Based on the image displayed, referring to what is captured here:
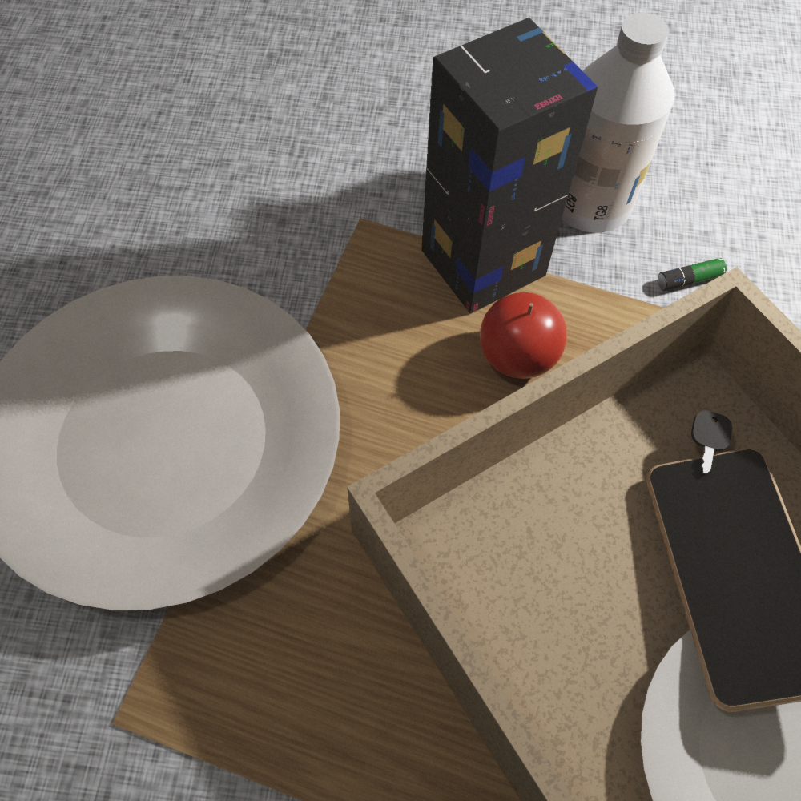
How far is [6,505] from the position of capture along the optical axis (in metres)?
0.55

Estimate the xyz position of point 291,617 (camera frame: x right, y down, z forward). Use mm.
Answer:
(-67, 134, 531)

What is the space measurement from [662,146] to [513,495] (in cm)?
35.0

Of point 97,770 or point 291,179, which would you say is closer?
point 97,770

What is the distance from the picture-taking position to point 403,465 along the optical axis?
49.9 centimetres

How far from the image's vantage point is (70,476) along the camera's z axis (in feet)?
1.87

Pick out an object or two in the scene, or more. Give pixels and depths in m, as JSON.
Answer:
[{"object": "box", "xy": [501, 159], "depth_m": 0.500}, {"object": "bottle", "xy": [621, 126], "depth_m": 0.580}]

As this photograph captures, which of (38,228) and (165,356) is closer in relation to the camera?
(165,356)

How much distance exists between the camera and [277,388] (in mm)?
597

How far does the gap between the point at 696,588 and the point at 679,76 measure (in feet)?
1.56

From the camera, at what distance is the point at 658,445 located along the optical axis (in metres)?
0.59

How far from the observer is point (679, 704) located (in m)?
0.50

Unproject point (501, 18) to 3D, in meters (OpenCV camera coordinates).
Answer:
(0.094, -0.355, 0.795)

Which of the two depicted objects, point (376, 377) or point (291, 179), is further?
point (291, 179)

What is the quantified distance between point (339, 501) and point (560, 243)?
27.3 centimetres

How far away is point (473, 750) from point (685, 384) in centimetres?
29.1

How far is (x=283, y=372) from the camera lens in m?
0.60

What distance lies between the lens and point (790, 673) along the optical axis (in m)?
0.48
